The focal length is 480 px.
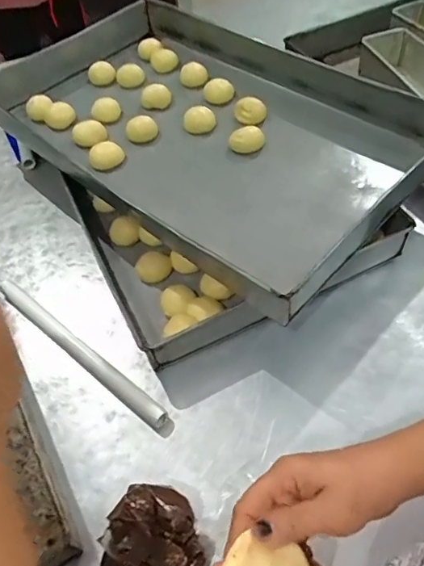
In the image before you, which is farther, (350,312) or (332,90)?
(332,90)

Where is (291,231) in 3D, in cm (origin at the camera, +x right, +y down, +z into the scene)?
(10.0, -6.6, 61.1)

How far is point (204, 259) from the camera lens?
54.4 centimetres

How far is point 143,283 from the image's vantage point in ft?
2.095

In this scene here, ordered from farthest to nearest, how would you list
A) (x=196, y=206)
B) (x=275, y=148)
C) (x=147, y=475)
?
(x=275, y=148), (x=196, y=206), (x=147, y=475)

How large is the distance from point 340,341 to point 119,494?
0.956 feet

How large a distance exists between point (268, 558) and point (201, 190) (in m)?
0.453

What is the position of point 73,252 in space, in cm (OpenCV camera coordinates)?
(-19.4, -4.3, 68.0)

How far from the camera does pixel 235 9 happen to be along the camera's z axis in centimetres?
148.7

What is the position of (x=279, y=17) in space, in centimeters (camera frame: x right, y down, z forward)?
(18.8, -73.4, 132.5)

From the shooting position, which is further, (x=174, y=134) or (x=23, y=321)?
(x=174, y=134)

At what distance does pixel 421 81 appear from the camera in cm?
88.6

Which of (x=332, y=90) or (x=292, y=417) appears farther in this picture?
(x=332, y=90)

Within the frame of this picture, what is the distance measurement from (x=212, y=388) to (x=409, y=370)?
8.60 inches

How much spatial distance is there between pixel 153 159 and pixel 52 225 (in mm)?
184

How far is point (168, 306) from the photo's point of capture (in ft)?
1.951

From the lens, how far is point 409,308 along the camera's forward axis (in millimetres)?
590

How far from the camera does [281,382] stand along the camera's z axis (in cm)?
53.5

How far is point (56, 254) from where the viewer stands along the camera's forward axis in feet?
2.245

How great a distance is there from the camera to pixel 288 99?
75.5 centimetres

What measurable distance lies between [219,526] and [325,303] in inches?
11.03

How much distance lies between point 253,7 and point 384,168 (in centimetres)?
100.7

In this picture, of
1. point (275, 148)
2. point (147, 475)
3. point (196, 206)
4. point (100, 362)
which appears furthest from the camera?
point (275, 148)
